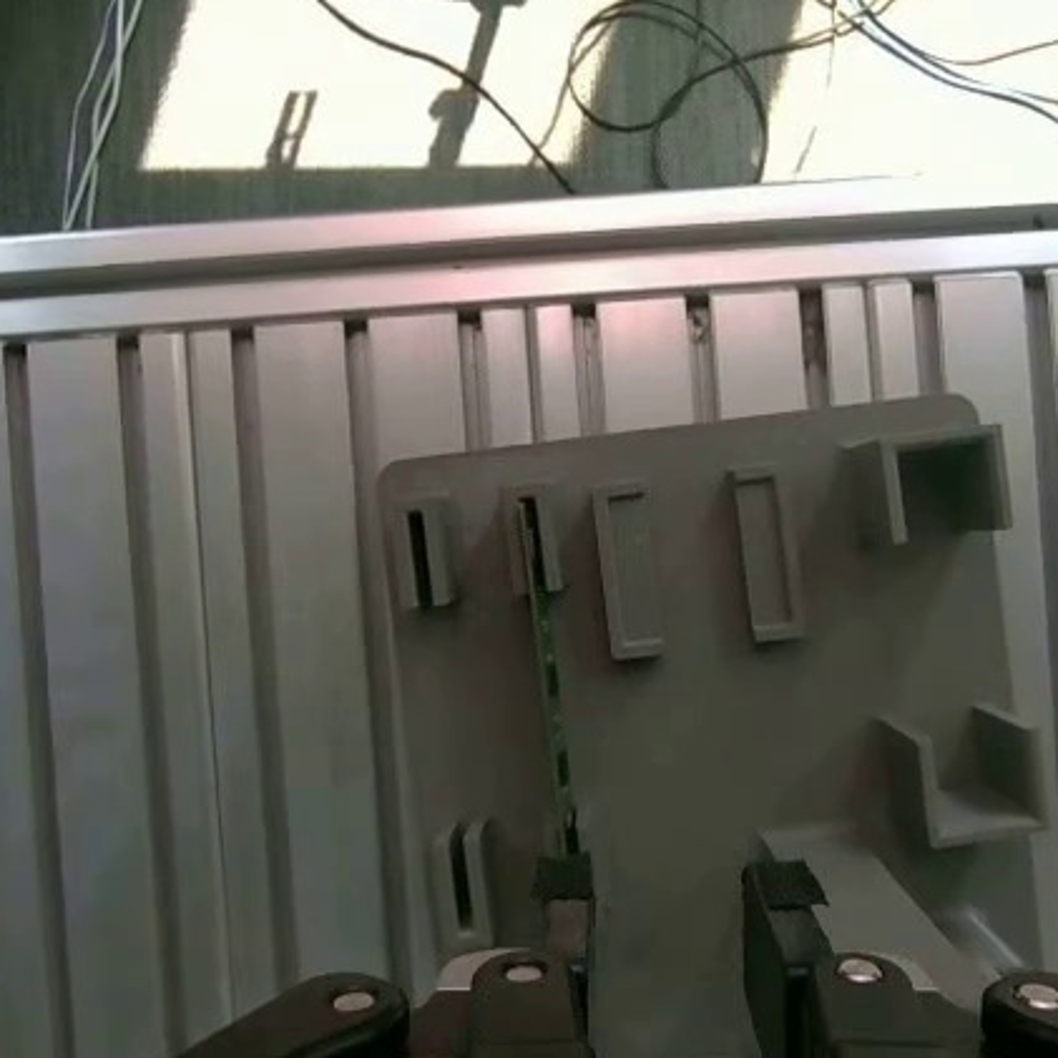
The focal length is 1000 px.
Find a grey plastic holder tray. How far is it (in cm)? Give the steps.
Location: (775, 594)
Edges: (409, 778), (1011, 705)
Size in pixels = sqrt((1011 - 409)^2 + (778 - 705)^2) = 606 px
True size: about 20.5 cm
Distance from the camera = focal length * true size / size in pixels = 1000 * 20.5 / 606 = 33.8 cm
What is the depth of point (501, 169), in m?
1.182
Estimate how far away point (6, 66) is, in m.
1.174
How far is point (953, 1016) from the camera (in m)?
0.110
